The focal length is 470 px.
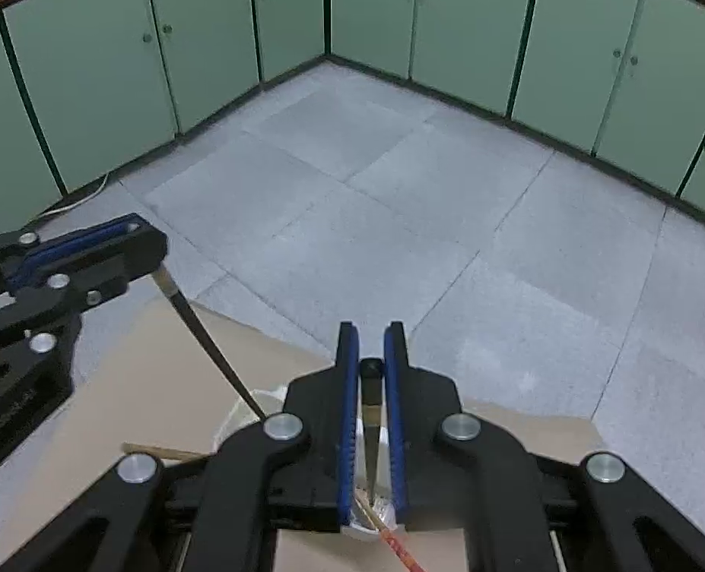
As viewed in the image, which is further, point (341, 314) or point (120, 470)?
point (341, 314)

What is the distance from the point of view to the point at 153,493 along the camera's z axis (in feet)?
0.221

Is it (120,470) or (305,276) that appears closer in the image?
(120,470)

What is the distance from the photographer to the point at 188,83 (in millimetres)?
1472

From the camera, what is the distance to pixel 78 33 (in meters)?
1.051

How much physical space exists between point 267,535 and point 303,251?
1.228 meters

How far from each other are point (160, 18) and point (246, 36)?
1.380 ft

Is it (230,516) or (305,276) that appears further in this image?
(305,276)

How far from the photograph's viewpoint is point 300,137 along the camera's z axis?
1.632 m

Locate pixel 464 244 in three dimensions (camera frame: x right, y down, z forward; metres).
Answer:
(0.317, -0.116, 1.301)

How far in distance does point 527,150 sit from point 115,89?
4.791 ft

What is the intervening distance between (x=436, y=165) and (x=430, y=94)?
0.498 meters

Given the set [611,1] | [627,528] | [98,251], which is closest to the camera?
[627,528]

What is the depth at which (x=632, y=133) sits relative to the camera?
1325mm

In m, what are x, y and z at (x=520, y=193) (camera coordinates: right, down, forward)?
(0.550, -0.295, 1.439)

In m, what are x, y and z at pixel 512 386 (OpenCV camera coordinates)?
(0.364, 0.239, 1.023)

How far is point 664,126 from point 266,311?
1.368 metres

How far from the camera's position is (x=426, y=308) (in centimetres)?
116.5

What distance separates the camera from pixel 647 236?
1.314 m

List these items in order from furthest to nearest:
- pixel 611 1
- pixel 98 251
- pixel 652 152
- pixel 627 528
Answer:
pixel 652 152
pixel 611 1
pixel 98 251
pixel 627 528

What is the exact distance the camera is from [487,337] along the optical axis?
1.110 metres

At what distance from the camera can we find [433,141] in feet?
5.293

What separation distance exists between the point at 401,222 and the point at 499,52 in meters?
0.755
